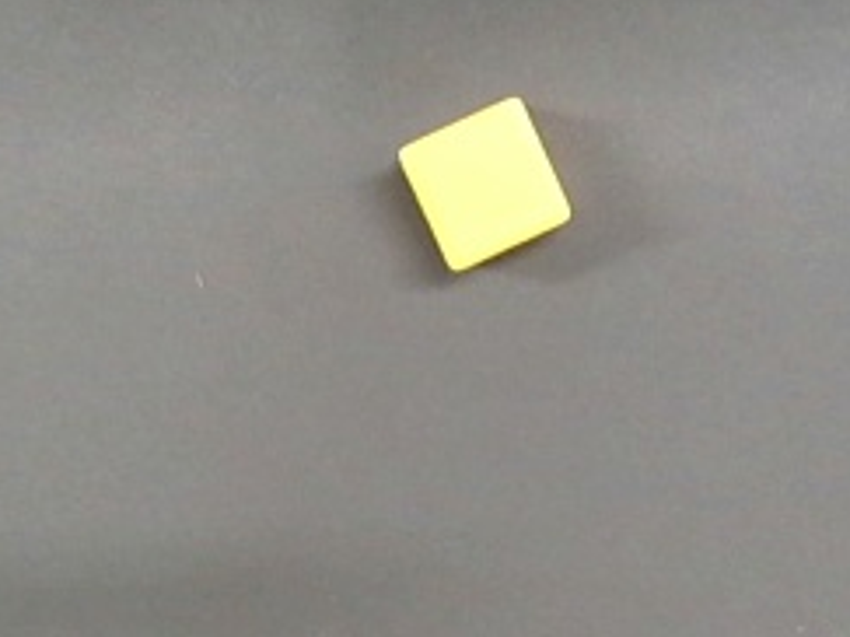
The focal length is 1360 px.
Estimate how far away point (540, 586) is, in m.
0.579
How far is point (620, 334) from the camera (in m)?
0.558
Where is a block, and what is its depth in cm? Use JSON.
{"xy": [484, 180], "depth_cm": 50.1}
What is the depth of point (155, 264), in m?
0.563
